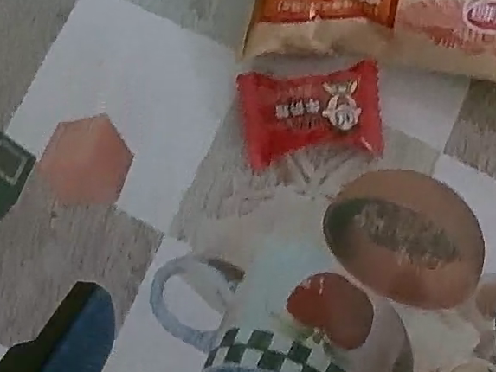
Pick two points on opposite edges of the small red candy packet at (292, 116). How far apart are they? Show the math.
Real size: about 4.2 cm
Edges: (241, 121), (380, 109)
Size in pixels = sqrt((380 - 241)^2 + (121 - 109)^2) = 140 px
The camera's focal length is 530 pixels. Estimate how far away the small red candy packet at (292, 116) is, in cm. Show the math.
Distance = focal length * real size / size in pixels = 530 * 4.2 / 140 = 15.9 cm
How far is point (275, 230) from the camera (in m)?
0.160
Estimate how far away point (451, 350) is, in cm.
15.6
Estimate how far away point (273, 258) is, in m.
0.159
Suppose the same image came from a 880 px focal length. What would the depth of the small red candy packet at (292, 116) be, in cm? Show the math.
Distance = focal length * real size / size in pixels = 880 * 4.2 / 140 = 26.4 cm
